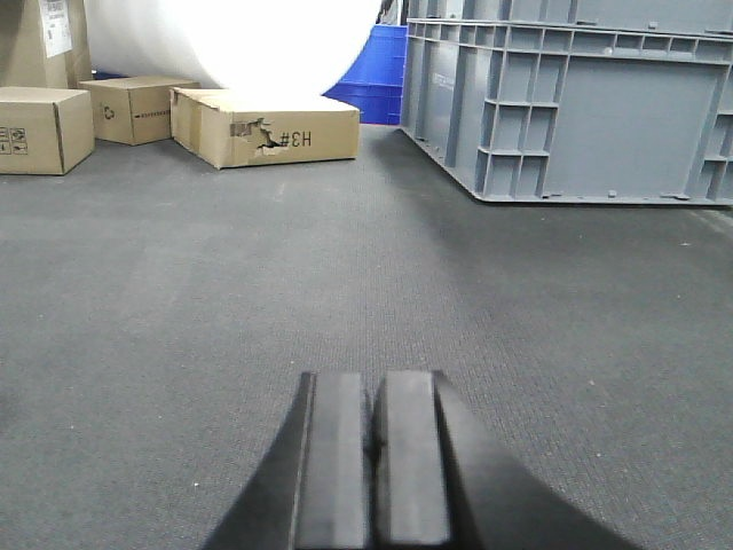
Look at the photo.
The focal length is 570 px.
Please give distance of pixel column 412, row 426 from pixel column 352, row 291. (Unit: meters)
About 0.42 m.
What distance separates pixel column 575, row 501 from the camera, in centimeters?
Around 30 cm.
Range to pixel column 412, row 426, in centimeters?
About 10 cm from the camera.
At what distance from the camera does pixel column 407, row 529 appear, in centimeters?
I'd say 8 cm.
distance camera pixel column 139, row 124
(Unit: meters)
Approximately 0.98 m.
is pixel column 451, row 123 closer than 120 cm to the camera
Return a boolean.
true
